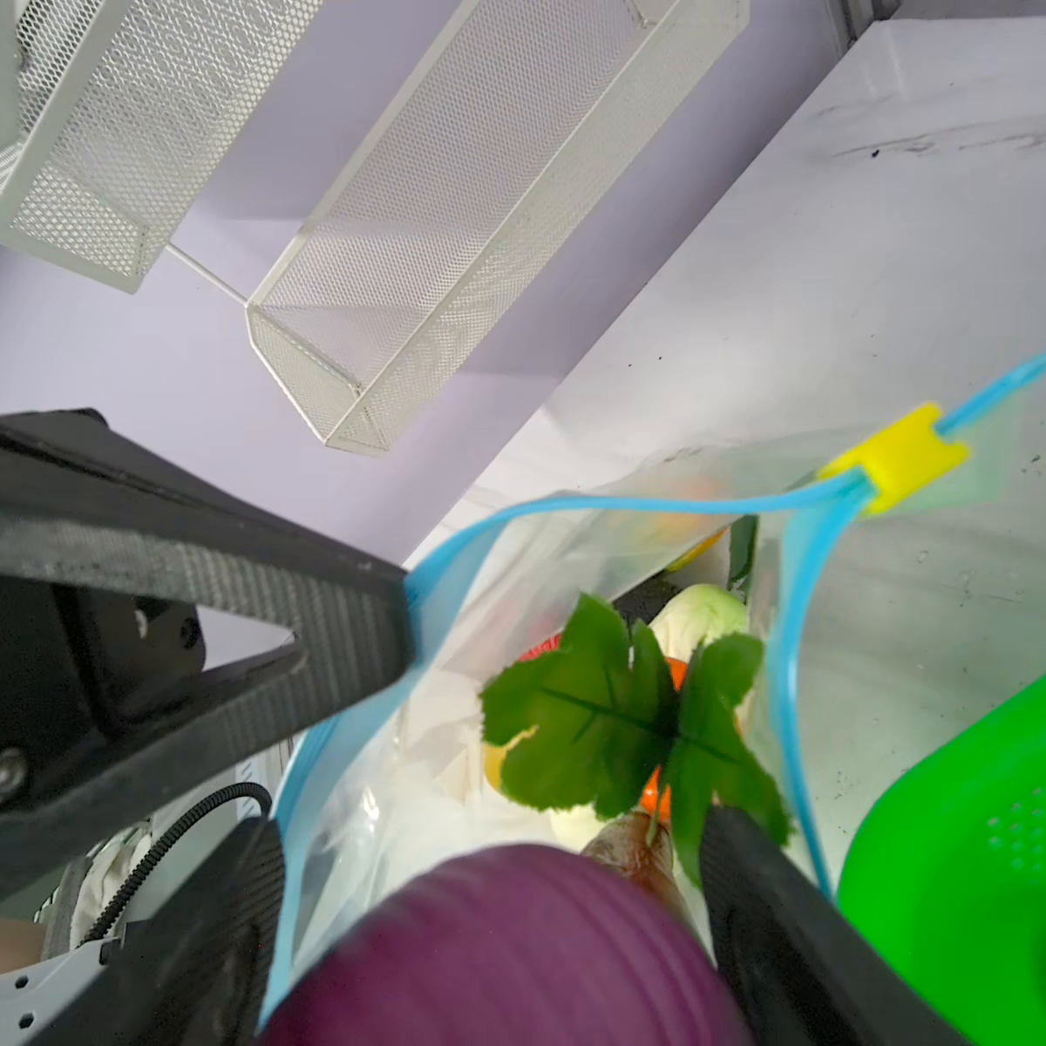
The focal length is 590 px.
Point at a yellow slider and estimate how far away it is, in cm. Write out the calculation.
Location: (894, 458)
Edges: (874, 435), (912, 495)
Span in pixels = sqrt((912 - 874)^2 + (495 - 435)^2) = 71 px
Actual span: about 1.1 cm
Depth = focal length * actual span / span in pixels = 590 * 1.1 / 71 = 9.1 cm
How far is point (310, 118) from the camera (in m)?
0.383
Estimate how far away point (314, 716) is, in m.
0.089
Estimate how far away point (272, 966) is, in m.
0.064
